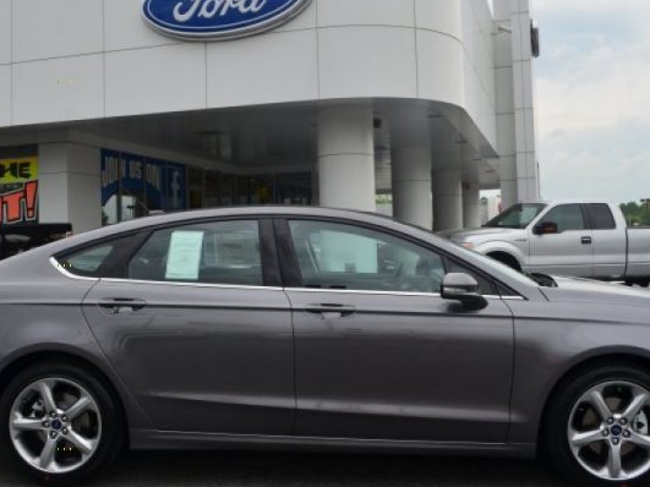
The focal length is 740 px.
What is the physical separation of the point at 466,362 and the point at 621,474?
1005mm

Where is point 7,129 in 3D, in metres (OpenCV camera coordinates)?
(-6.70, -2.42, 15.43)

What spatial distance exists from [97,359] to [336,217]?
5.08 ft

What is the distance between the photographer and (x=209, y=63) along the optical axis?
13499 mm

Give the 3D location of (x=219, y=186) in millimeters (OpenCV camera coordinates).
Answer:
(-3477, -1882, 24417)

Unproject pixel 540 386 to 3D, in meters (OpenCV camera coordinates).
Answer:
(1.14, 0.75, 4.02)

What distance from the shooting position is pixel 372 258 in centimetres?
422

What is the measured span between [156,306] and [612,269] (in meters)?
10.3

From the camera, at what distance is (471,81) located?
1770 cm

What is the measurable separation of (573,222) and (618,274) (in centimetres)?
118

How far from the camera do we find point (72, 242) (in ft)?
14.5

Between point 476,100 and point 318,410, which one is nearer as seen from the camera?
point 318,410

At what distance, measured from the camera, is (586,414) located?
4.07 metres

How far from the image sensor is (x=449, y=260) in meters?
4.18

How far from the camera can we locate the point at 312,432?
160 inches

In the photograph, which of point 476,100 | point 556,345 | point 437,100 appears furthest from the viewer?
point 476,100

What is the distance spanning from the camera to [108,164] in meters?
17.8

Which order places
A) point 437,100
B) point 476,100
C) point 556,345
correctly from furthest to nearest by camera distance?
1. point 476,100
2. point 437,100
3. point 556,345

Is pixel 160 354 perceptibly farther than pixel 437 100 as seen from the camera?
No

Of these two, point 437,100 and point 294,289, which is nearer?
point 294,289

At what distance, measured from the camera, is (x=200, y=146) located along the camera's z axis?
1967 cm

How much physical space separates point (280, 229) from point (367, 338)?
808 mm

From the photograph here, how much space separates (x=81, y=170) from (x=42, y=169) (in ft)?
2.75
